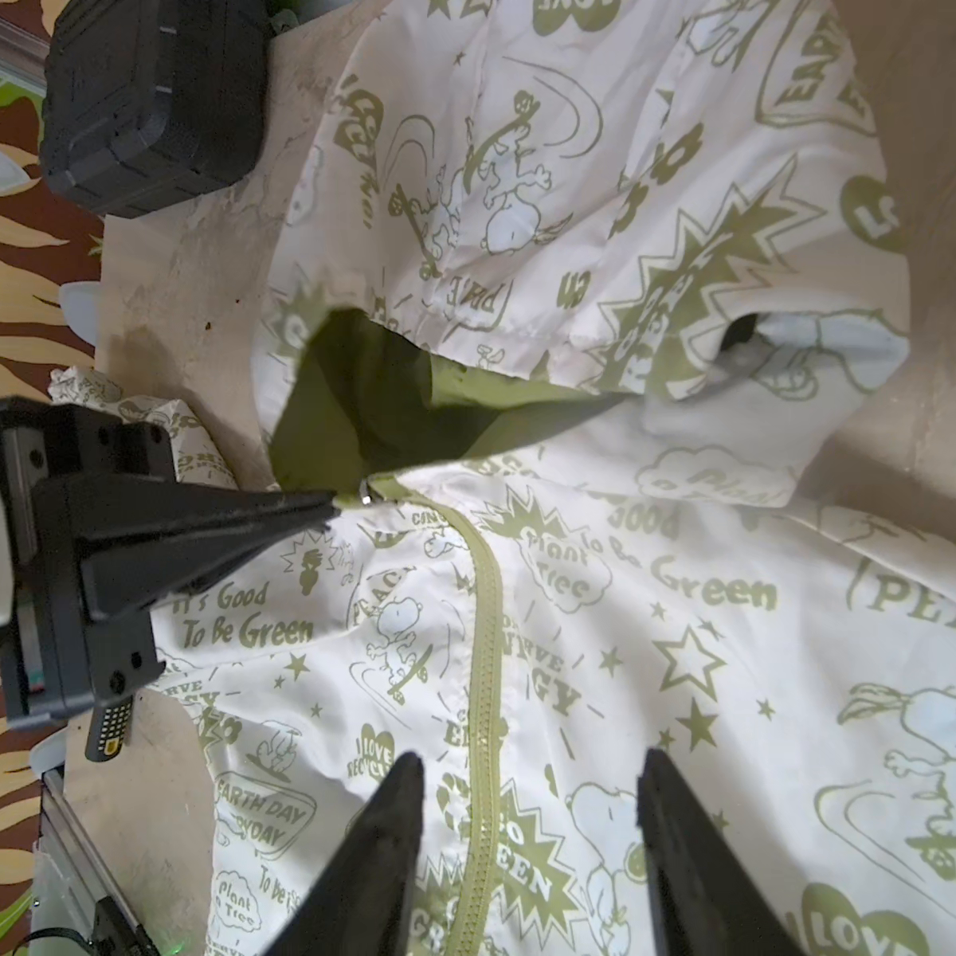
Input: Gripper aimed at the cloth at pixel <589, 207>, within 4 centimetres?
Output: no
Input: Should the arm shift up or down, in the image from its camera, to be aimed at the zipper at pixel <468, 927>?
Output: Nudge it down.
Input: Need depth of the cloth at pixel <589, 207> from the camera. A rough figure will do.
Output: The depth is 19 centimetres.
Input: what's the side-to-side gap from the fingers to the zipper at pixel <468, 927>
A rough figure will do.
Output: That's 3 centimetres to the left.
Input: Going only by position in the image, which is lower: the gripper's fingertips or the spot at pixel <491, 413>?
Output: In the image, the gripper's fingertips appear lower than the spot at pixel <491, 413>.
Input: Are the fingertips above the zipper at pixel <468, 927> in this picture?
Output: Yes.
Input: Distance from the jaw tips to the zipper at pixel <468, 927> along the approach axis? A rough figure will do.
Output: 7 centimetres ahead.
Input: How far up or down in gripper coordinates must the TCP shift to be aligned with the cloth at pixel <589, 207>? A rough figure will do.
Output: It's 8 centimetres up.
